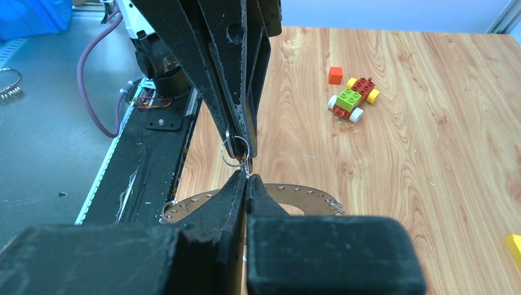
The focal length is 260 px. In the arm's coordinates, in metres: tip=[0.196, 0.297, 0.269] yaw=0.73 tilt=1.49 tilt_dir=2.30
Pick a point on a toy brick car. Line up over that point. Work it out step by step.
Toy brick car: pixel (344, 104)
Going straight down, the gripper lands at: (250, 267)
Gap right in the picture: about 0.163 m
Gap up in the picture: about 0.261 m
Picture right, in the arm's axes = (cos(yaw), sin(yaw)) = (cos(0.73), sin(0.73)) = (0.745, 0.667)
Picture up, in the arm's axes = (-sin(yaw), cos(yaw)) = (-0.667, 0.745)
Move = gap right * picture right + gap up * picture up = 0.163 * (0.745, 0.667) + 0.261 * (-0.667, 0.745) = (-0.053, 0.303) m
Goal = tip + move = (0.196, 0.297) + (-0.053, 0.303) = (0.143, 0.600) m
Length of the move = sqrt((-0.053)^2 + 0.303^2) = 0.308 m
Already lined up (within 0.02 m)? 0.308 >= 0.02, so no
